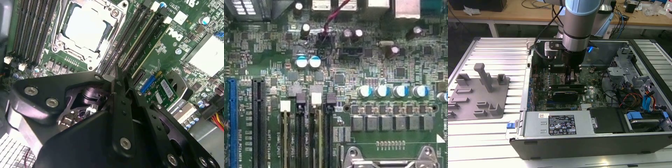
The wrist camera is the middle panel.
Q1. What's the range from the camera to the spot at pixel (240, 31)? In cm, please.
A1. Somewhere near 20cm.

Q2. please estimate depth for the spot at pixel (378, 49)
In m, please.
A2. 0.22m or so.

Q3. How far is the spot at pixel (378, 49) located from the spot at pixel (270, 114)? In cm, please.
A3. ~9cm

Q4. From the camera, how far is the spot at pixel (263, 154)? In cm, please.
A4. 19cm or so.

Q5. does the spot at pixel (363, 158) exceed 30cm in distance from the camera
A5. no

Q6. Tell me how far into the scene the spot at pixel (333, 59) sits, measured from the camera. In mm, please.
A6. About 210mm from the camera.

